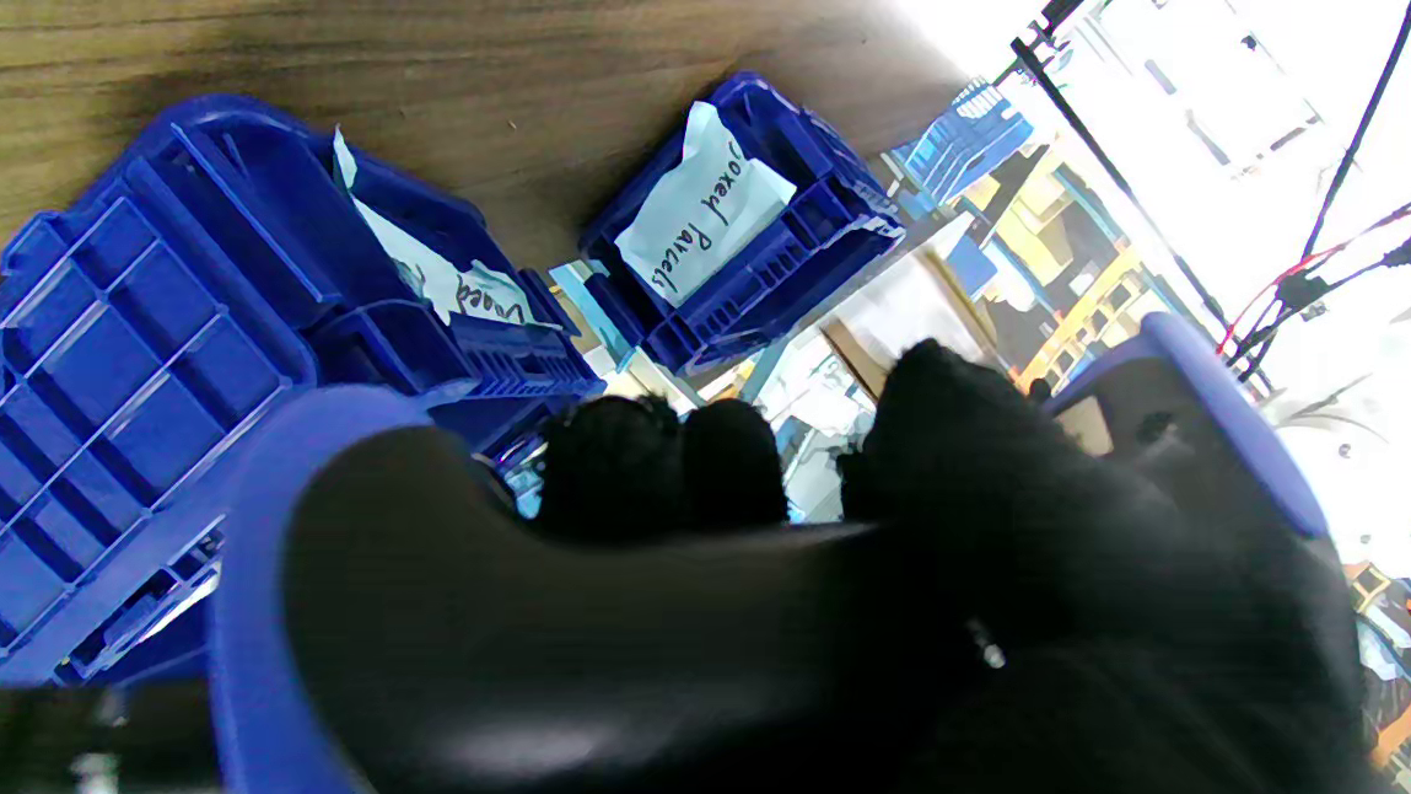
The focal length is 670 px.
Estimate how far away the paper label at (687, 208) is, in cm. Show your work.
Real size: about 12.3 cm
Edges: (630, 267), (743, 153)
Apparent size = sqrt((743 - 630)^2 + (267 - 153)^2) = 161 px
Depth = focal length * real size / apparent size = 670 * 12.3 / 161 = 51.2 cm
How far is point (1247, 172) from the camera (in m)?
2.760
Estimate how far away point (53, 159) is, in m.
0.227
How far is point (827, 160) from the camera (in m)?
0.473
